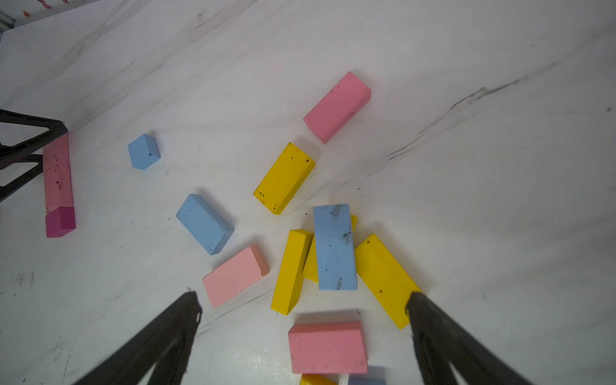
### To center the pink brick @ column 329, row 346 on the gripper's axis, what sideways and vertical motion is required? Write numbers in words.
Right: two centimetres; down: ten centimetres.

### side-to-side offset of the magenta block @ column 60, row 221 from fingertips
Write numbers in words.
Left: thirty-two centimetres.

### Is the blue brick @ column 334, row 247 further left than the gripper is? Write 1 for yes and 0 for no.
0

